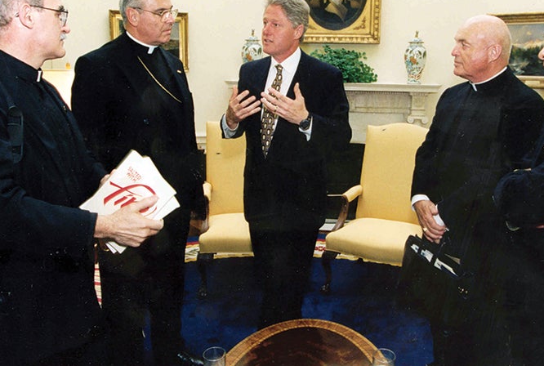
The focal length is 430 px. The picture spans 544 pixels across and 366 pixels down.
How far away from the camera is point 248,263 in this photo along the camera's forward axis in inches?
120

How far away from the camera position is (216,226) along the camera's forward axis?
257cm

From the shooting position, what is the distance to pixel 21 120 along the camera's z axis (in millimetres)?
1069

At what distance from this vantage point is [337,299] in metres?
2.54

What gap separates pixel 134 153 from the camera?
1.23 meters

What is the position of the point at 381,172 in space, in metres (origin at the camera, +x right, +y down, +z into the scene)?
(0.69, -0.07, 2.67)

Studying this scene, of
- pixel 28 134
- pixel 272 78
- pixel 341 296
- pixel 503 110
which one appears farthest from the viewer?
pixel 341 296

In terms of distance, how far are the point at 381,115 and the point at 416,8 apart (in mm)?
721

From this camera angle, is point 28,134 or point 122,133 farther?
point 122,133

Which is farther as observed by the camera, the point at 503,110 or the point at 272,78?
the point at 272,78

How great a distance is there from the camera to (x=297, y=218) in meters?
1.92

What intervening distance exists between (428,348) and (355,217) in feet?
3.10

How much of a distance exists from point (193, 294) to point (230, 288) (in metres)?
0.22

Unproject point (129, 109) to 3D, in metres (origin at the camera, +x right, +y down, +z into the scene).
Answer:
(-0.56, -0.29, 1.69)

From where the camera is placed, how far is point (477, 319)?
165 cm

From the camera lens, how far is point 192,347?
210cm

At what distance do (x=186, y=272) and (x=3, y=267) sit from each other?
5.84ft

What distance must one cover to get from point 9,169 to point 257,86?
1096 millimetres

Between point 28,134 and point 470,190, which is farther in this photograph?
point 470,190

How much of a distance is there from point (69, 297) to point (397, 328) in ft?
5.31

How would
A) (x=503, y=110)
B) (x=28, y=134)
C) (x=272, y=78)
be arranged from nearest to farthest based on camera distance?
1. (x=28, y=134)
2. (x=503, y=110)
3. (x=272, y=78)

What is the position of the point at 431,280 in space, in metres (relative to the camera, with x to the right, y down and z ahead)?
(0.62, 0.38, 1.67)

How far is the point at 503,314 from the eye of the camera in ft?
5.15
